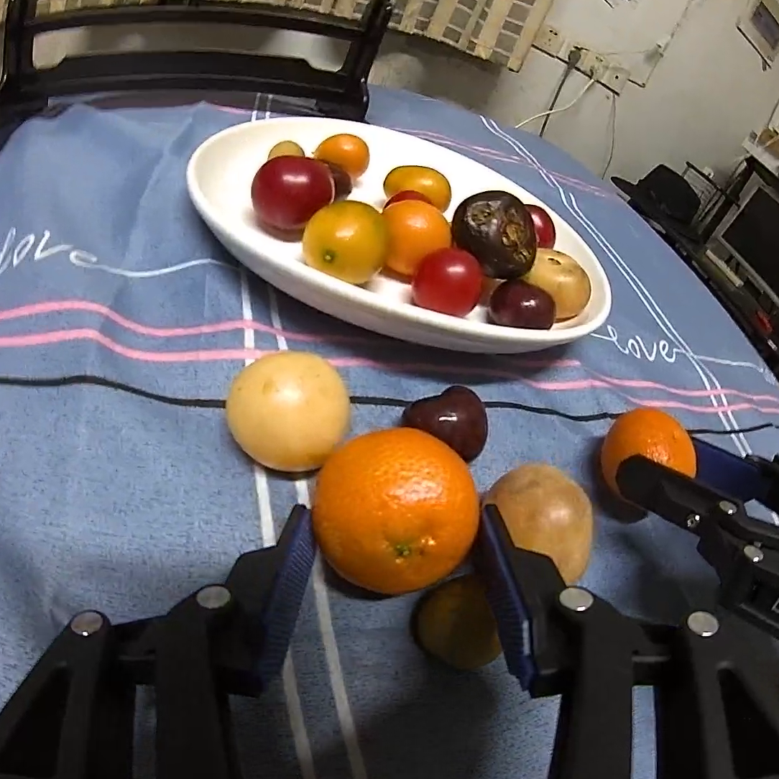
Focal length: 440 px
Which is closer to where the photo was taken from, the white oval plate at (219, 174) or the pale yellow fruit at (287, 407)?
The pale yellow fruit
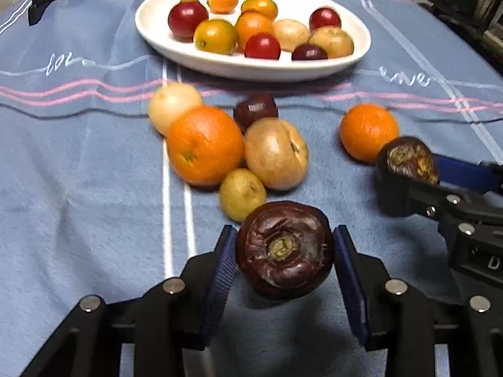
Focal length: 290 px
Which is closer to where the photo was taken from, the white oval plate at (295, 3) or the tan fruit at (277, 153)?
The tan fruit
